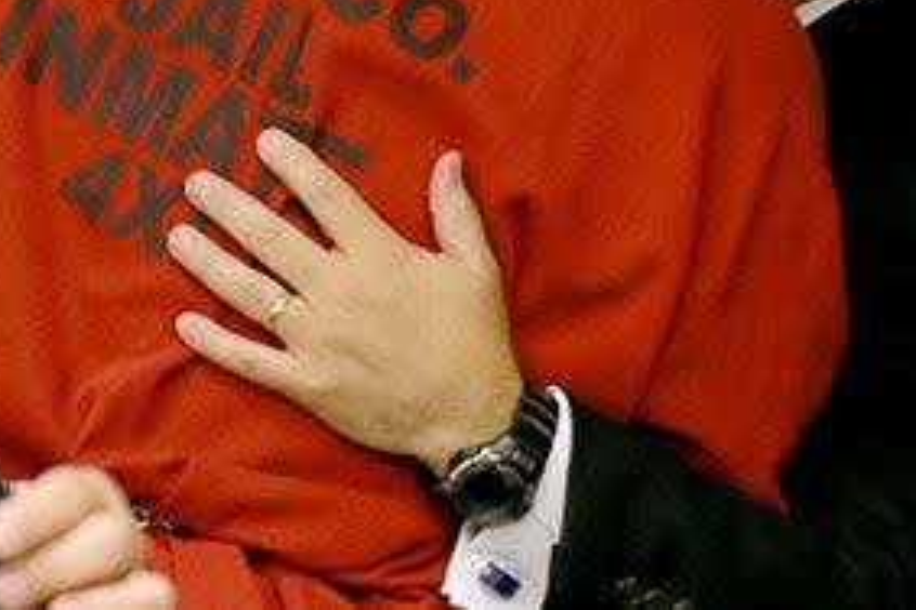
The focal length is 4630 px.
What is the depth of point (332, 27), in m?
1.750
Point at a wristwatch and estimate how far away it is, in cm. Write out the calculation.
Pixel: (505, 465)
Endpoints: (462, 517), (553, 400)
Size in the image = √((553 − 462)² + (517 − 400)²) = 148 px
Physical size ≈ 5.6 cm
Depth = focal length × physical size ÷ size in the image = 4630 × 5.6 ÷ 148 = 175.2 cm
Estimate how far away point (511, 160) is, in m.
1.745
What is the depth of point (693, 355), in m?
1.769
